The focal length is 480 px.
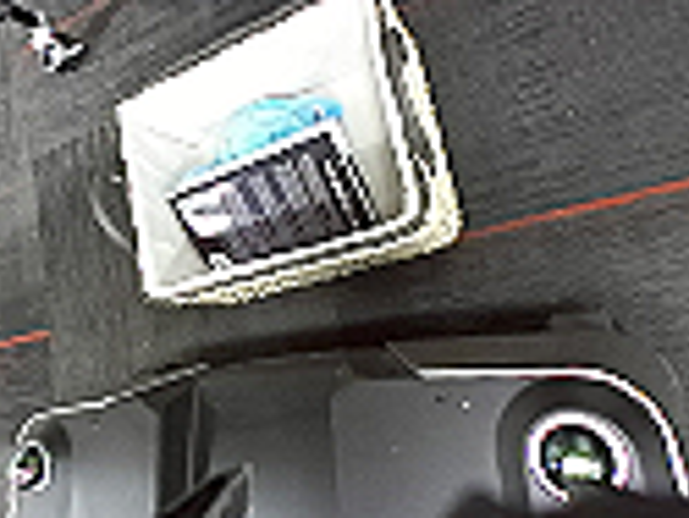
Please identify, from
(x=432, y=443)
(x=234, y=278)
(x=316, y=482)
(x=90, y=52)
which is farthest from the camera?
(x=90, y=52)

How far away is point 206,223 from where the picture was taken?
2.095 feet

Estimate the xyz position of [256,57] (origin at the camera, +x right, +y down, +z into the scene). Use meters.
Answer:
(-0.110, -0.251, 0.598)

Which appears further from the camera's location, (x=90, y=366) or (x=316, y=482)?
(x=90, y=366)

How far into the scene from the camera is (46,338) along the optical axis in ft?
3.062

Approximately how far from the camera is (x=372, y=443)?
363 millimetres

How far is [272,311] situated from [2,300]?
2.235ft

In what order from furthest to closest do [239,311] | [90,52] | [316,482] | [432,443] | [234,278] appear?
1. [90,52]
2. [239,311]
3. [234,278]
4. [316,482]
5. [432,443]

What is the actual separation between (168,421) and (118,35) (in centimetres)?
76.9

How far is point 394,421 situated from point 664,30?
523 mm

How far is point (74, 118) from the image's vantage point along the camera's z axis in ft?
3.070

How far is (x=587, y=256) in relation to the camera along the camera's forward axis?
563 mm

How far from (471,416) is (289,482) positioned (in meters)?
0.187

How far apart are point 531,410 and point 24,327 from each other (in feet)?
3.332

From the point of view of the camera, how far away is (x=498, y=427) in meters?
0.327

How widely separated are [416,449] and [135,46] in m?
0.871

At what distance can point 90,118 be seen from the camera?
3.011 ft

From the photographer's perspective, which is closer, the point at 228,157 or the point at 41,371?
the point at 228,157

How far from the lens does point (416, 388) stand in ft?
1.166

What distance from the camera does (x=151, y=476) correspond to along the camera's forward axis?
0.450 meters

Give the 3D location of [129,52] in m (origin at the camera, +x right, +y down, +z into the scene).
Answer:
(-0.402, -0.386, 0.883)

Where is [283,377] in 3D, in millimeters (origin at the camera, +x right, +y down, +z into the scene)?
(-59, 114, 461)

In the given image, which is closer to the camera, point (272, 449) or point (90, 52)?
point (272, 449)
